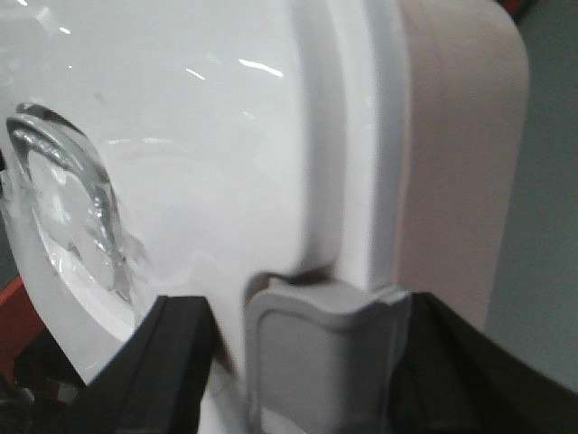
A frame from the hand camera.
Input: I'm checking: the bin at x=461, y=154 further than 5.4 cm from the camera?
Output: Yes
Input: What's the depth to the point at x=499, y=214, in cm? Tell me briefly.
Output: The point at x=499, y=214 has a depth from the camera of 12.2 cm.
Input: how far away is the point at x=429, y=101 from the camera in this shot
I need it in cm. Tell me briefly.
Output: Looking through the camera, the point at x=429, y=101 is about 8.5 cm away.
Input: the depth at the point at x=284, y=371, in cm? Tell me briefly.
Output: In this image, the depth of the point at x=284, y=371 is roughly 9.2 cm.
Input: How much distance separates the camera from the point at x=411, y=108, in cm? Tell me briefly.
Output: Along the camera's viewing axis, the point at x=411, y=108 is 8.2 cm out.
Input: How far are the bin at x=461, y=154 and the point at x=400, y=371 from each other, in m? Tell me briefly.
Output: Between the bin at x=461, y=154 and the point at x=400, y=371, the distance is 0.047 m.
